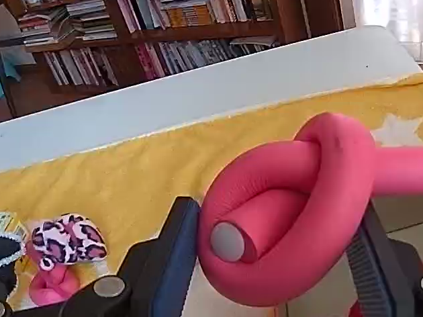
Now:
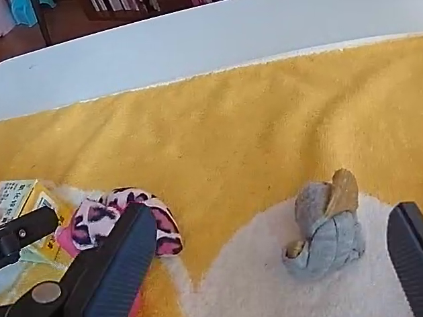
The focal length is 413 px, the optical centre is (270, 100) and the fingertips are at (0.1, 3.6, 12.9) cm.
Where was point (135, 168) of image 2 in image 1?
[78, 207]
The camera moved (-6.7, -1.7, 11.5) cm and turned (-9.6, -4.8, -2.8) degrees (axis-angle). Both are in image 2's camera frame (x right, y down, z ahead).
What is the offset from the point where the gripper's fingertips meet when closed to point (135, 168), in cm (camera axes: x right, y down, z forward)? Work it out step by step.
Match in image 1: (78, 207)
Lens distortion: too large to triangulate
Estimated depth ≈ 30.6 cm
Right of the camera ≈ -10.5 cm
Down from the camera ≈ 5.3 cm
From the fingertips = (right, down, depth) − fingertips = (-10.5, 5.3, 30.6) − (0.1, 3.6, 12.9) = (-10.6, 1.7, 17.7) cm
Would closing now pinch that exact spot? no
